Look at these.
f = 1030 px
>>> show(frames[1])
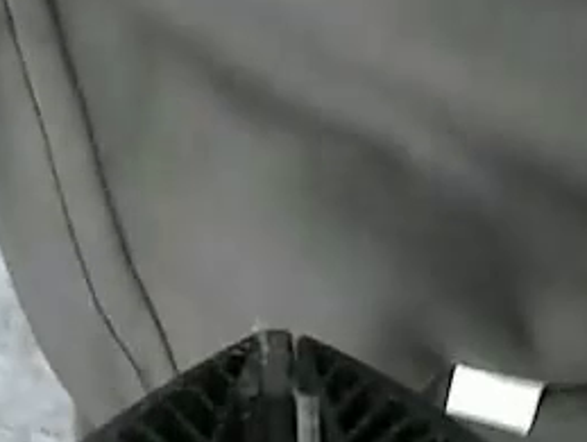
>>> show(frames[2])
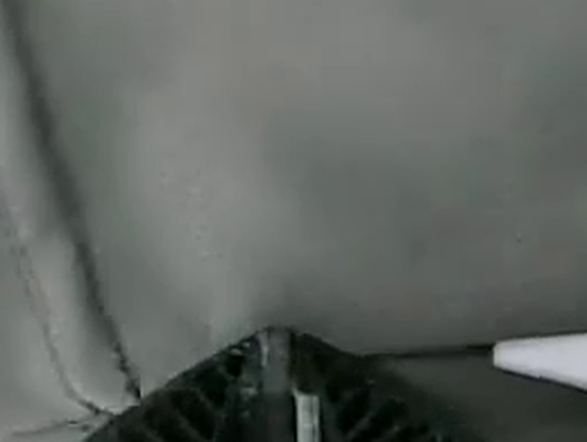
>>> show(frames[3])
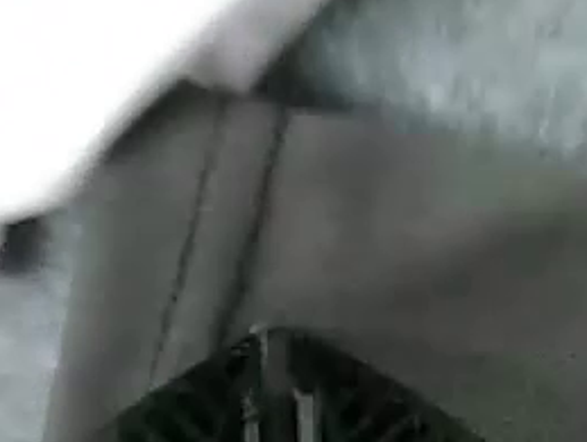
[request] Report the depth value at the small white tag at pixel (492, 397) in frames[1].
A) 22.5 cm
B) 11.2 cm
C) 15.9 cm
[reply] C
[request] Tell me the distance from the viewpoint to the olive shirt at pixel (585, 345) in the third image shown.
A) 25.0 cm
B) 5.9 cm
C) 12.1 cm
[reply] C
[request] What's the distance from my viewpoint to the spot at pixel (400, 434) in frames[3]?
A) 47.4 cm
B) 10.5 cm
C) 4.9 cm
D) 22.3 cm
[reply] B
